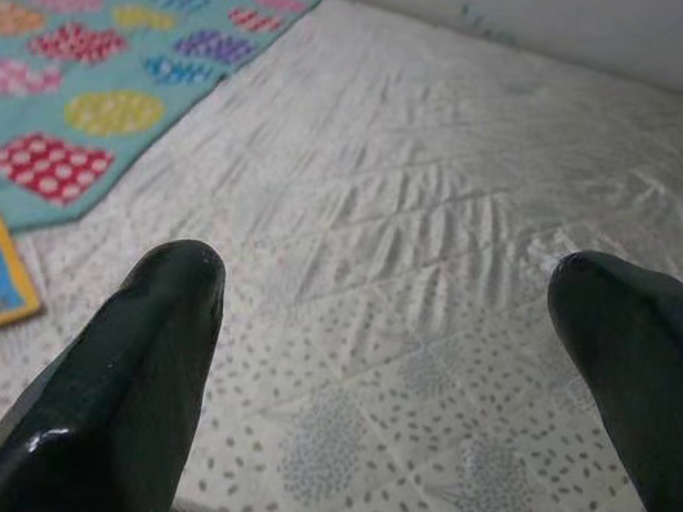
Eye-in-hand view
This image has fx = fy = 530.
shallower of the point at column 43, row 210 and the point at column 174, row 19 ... The point at column 43, row 210
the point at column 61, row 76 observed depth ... 779 millimeters
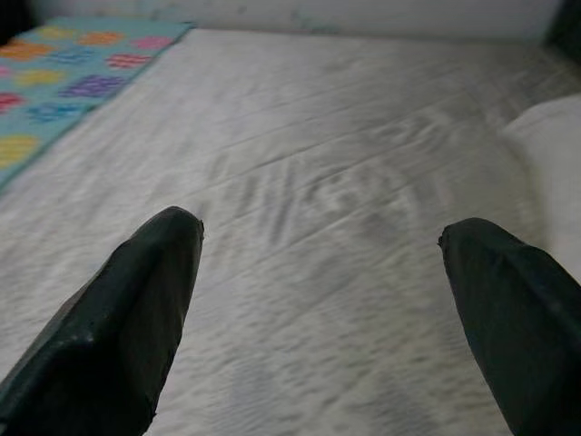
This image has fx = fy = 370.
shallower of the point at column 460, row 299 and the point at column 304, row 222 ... The point at column 460, row 299
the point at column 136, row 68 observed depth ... 1007 millimeters
